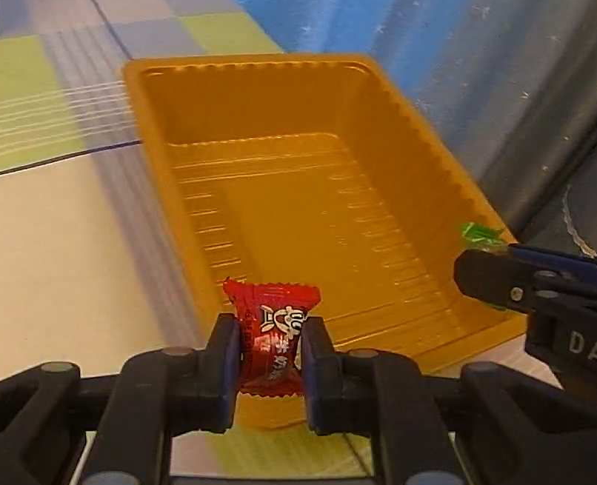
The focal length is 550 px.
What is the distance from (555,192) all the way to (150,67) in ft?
3.991

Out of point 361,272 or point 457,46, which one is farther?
point 457,46

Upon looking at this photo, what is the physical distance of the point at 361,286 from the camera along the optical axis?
0.385m

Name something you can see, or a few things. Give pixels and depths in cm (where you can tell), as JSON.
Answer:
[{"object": "red wrapped candy", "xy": [272, 335], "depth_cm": 14.2}, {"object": "orange tray", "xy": [170, 141]}]

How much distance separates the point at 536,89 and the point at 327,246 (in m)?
0.836

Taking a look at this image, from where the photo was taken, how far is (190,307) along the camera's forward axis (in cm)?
33.9

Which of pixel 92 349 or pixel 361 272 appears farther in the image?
pixel 361 272

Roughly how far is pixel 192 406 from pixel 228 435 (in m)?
0.215

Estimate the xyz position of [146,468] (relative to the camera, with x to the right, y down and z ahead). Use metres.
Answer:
(-0.019, 0.030, 0.066)

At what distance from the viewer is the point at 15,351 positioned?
0.285 m

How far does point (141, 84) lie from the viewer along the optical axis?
36.6 cm

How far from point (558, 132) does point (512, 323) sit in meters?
1.100

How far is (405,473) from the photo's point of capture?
0.217ft

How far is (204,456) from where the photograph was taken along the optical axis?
11.09 inches

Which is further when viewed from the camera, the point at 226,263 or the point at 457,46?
the point at 457,46

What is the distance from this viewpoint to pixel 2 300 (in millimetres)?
300

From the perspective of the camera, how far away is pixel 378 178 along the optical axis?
1.461 ft

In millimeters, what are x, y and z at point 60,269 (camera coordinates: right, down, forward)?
(-149, 19, 326)
